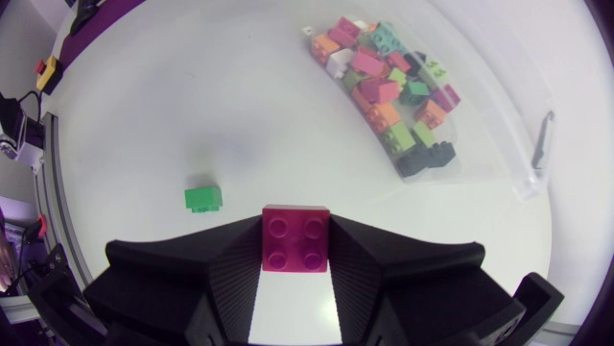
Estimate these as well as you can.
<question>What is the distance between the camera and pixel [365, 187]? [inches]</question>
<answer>9.6</answer>
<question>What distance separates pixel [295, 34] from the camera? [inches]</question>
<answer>11.5</answer>
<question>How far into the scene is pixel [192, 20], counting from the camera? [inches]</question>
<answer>11.5</answer>
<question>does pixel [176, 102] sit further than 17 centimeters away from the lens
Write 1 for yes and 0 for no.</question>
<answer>1</answer>
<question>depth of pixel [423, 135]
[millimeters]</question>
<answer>172</answer>
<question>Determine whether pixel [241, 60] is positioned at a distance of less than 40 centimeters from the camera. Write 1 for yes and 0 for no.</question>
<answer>1</answer>
